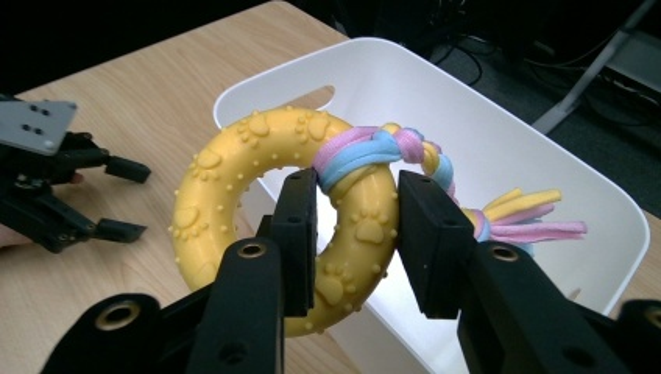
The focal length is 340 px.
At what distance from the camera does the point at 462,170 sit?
30.9 cm

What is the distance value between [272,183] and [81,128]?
10.56 inches

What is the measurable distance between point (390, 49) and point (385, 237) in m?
0.26

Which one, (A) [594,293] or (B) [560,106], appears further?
(B) [560,106]

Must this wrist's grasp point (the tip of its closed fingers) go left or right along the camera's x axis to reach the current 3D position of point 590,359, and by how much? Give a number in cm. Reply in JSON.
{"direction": "right", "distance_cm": 2.7}

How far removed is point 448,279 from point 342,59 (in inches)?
10.54

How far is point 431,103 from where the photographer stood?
0.990ft

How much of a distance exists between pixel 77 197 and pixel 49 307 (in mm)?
120

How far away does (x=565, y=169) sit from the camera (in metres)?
0.24

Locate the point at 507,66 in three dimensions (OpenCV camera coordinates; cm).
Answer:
(87.8, -59.6, 166.6)

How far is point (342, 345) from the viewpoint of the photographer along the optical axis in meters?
0.27

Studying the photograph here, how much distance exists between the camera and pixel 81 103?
44.9 cm

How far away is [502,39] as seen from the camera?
1423mm

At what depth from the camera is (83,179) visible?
35.6cm

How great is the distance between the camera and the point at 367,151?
95mm

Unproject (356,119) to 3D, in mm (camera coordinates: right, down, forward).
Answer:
(28, -73, 365)

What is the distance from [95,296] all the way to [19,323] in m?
0.06

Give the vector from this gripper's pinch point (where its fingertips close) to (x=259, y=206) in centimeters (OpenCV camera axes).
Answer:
(-6.0, 0.8, 13.4)

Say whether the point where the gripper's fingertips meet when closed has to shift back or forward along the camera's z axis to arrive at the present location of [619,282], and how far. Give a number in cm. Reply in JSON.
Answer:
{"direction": "forward", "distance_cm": 6.4}

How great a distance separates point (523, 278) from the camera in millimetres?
61

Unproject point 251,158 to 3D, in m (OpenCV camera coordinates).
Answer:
(-0.024, -0.009, 0.102)

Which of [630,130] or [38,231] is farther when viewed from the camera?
[630,130]

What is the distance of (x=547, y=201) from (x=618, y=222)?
5.39 inches

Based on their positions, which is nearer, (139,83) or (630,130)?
(139,83)

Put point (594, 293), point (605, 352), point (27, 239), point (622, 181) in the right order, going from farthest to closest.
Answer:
point (622, 181) > point (27, 239) > point (594, 293) > point (605, 352)

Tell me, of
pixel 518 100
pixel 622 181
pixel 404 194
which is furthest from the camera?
pixel 518 100

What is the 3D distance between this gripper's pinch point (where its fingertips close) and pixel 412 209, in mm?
29
